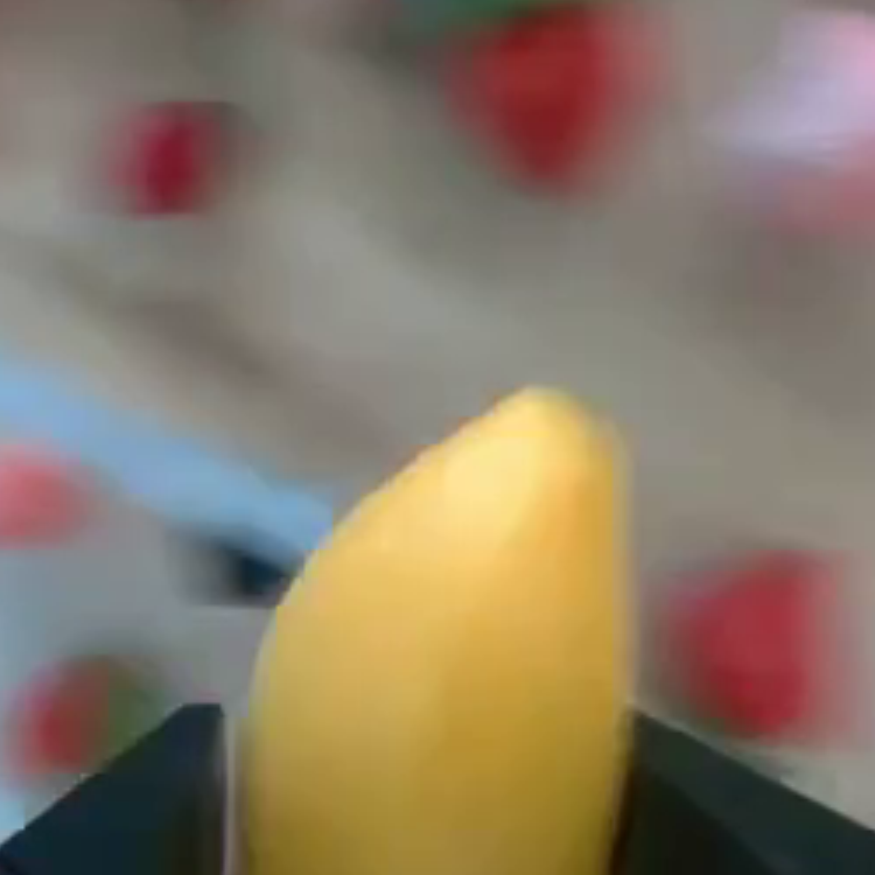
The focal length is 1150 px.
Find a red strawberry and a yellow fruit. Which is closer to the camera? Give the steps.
Red strawberry: at (547, 75), depth ≈ 18.3 cm
Yellow fruit: at (439, 708), depth ≈ 9.1 cm
Compare the depths: 9.1 < 18.3
Closer to the camera: yellow fruit
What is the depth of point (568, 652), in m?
0.094
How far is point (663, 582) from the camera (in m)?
0.218
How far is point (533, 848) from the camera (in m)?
0.096
